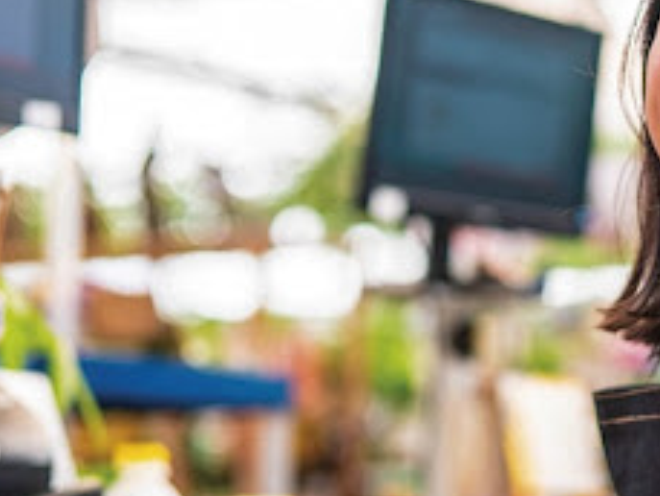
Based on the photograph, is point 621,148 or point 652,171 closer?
point 652,171

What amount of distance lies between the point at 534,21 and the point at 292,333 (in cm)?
381

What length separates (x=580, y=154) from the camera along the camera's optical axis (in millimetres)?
3109

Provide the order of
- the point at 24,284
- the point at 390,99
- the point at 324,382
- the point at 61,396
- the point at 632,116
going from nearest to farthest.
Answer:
1. the point at 632,116
2. the point at 61,396
3. the point at 390,99
4. the point at 24,284
5. the point at 324,382

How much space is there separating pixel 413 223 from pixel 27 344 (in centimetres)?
76

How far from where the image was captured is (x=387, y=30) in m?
2.80

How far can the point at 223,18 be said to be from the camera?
1189 cm

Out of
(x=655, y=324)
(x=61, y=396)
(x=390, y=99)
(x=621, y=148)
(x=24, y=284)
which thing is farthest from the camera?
(x=621, y=148)

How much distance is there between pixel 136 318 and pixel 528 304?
2170 millimetres

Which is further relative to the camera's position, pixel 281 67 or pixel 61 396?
pixel 281 67

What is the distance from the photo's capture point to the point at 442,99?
9.49 feet

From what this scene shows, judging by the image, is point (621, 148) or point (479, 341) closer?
point (479, 341)

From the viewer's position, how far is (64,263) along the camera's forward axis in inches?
145

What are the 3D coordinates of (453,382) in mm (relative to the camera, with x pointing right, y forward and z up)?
(198, 3051, -215)

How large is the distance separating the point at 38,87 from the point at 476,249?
1.45 m

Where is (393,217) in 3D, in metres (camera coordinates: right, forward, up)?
(0.10, 2.89, 0.05)

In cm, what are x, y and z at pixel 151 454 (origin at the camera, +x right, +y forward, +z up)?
(-20, 218, -23)

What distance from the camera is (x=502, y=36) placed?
297 cm

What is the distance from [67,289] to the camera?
12.1ft

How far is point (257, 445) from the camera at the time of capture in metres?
5.47

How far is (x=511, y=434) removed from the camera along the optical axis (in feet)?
9.95

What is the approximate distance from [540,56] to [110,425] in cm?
262

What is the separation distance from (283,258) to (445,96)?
3297mm
